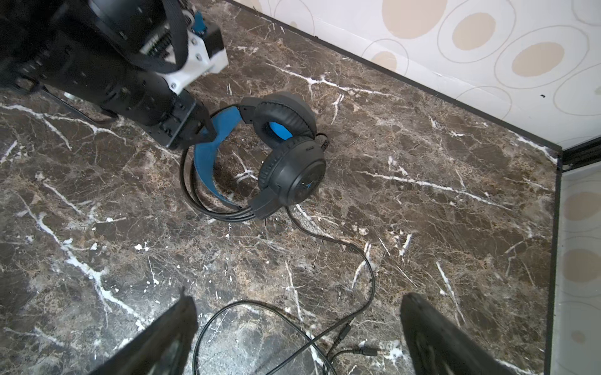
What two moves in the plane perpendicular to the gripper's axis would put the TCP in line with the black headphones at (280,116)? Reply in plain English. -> Move 21 mm left and 42 mm up.
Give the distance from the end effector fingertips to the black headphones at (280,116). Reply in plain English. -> Close to 207 mm.
